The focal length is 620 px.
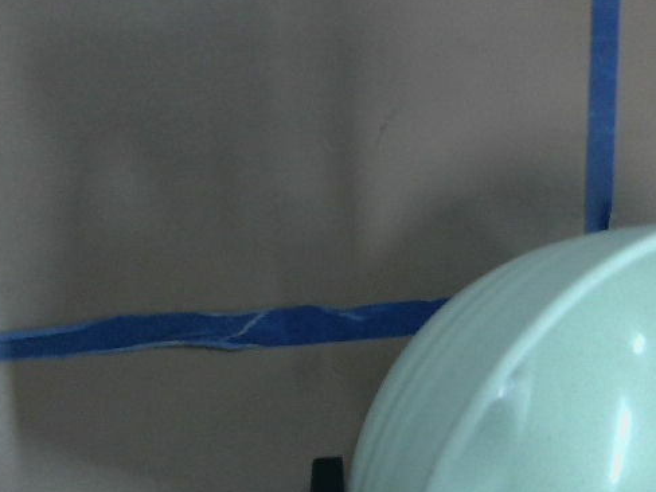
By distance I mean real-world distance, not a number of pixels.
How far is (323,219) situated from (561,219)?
76 mm

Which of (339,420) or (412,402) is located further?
(339,420)

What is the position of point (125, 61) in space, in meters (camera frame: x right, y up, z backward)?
(-0.050, 0.046, -0.155)

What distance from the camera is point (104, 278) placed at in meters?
0.157

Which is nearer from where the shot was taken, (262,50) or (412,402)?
(412,402)

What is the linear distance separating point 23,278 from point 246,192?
60mm

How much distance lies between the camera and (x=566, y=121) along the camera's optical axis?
0.192 m

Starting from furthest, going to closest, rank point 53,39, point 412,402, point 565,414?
point 565,414, point 53,39, point 412,402

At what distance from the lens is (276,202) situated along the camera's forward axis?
0.551 feet

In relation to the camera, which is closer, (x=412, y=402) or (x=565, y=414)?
(x=412, y=402)

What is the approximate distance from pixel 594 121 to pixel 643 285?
2.40 inches

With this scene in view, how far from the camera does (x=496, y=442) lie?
175 mm

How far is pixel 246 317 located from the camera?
0.551 feet

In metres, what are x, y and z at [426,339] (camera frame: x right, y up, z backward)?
(0.021, -0.020, -0.135)

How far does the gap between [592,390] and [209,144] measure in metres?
0.125

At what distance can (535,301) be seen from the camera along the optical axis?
4.68 inches

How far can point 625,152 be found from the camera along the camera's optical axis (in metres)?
0.199

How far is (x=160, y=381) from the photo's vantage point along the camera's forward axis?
162 mm

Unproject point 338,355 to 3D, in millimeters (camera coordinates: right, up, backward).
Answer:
(3, -31, -177)

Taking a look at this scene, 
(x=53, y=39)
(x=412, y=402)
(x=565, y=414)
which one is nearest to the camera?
(x=412, y=402)

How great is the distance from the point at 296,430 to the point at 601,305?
8.9cm

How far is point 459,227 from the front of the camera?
183 mm

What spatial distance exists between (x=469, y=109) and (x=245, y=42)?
6.6cm
